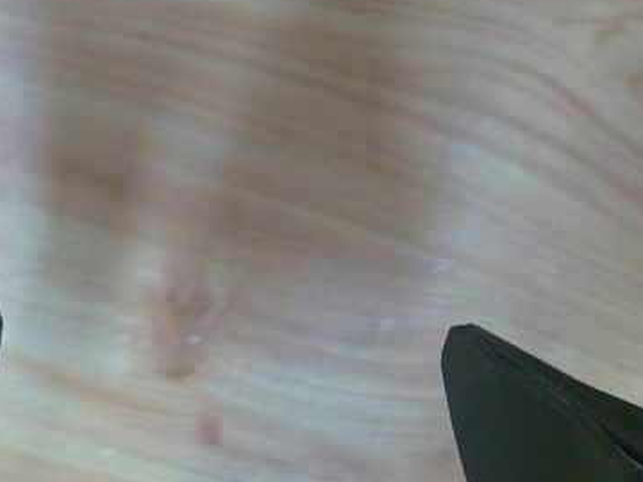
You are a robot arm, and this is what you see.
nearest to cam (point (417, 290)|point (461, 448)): point (461, 448)
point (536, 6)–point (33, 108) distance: 105mm
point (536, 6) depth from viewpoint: 160mm
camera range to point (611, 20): 163mm
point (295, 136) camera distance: 165mm
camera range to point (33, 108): 157mm
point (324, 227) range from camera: 174mm
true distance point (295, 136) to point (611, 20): 67mm
